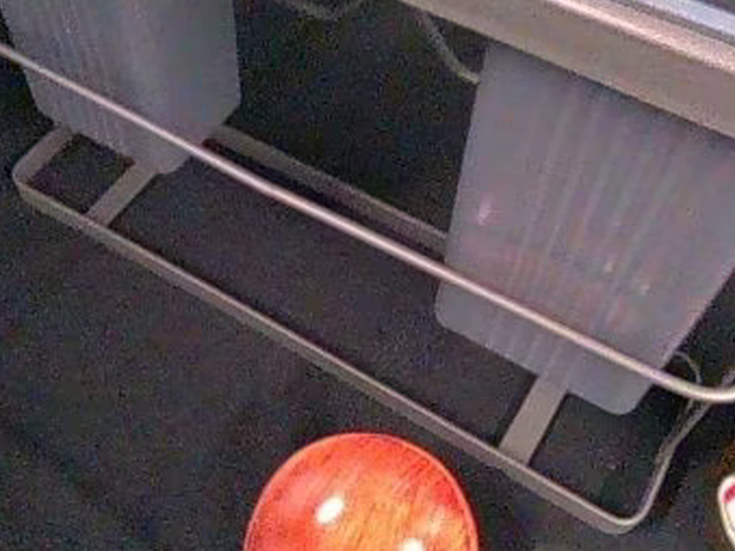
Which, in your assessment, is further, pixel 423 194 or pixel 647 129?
pixel 423 194

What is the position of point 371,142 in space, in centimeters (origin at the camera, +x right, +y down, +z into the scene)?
(0.1, -5.2, 33.4)

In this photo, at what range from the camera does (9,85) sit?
1.113ft

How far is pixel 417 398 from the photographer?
0.894 ft

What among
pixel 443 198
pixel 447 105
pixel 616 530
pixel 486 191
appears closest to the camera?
pixel 486 191

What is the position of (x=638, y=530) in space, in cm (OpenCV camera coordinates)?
(7.8, 7.3, 25.3)

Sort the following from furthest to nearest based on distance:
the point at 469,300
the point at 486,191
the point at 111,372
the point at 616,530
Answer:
the point at 111,372 > the point at 616,530 > the point at 469,300 > the point at 486,191

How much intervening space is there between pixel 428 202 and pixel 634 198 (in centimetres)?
15.6

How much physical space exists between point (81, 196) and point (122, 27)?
0.360ft

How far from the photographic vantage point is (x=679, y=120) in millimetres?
148

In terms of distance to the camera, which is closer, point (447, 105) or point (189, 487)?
point (189, 487)

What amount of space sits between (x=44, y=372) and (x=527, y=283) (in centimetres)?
16.0

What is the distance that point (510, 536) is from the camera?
25.0 cm

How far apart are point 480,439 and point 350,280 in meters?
0.070

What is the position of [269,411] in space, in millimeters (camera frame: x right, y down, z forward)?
(-31, 42, 267)

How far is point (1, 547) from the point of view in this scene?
24.1 cm

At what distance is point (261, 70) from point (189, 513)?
0.188 m

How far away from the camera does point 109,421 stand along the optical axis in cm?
26.2

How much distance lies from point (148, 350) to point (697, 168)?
0.602 feet

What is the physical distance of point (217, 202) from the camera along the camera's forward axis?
0.311 metres

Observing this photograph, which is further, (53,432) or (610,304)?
(53,432)

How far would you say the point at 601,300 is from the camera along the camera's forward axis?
0.193 metres

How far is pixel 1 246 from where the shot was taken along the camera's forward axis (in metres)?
0.295
